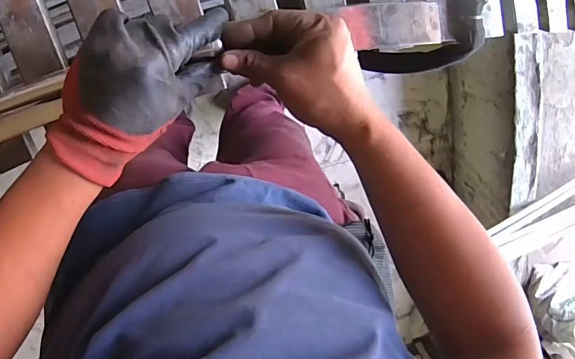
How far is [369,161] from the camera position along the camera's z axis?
0.353 meters

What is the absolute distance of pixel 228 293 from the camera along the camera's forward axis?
0.923 feet

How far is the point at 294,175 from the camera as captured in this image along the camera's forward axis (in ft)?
2.056

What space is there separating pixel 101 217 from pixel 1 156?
14.1 centimetres

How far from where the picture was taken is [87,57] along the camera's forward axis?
290 mm

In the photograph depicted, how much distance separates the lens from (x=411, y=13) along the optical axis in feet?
1.414

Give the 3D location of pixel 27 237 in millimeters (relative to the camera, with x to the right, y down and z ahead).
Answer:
(-200, 39, 277)

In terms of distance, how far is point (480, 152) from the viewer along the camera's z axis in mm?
1419

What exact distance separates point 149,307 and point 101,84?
17.2cm

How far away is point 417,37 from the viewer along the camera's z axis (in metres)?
0.440

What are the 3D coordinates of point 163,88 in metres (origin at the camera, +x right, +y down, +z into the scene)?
(-0.091, -0.072, 0.306)

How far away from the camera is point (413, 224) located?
0.345 m

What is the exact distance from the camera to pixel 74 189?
0.994ft

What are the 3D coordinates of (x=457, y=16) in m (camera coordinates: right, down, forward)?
(0.223, -0.214, 0.477)
